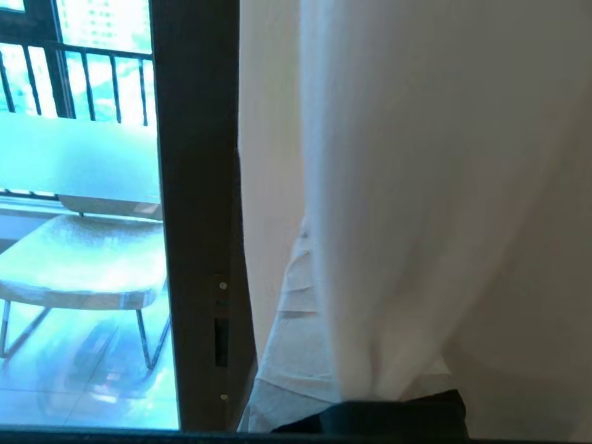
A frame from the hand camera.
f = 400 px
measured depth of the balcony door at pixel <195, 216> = 37.5 cm
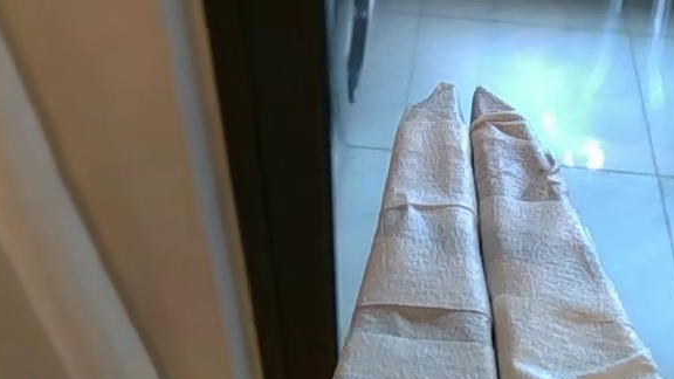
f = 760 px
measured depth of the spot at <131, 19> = 58.9 cm
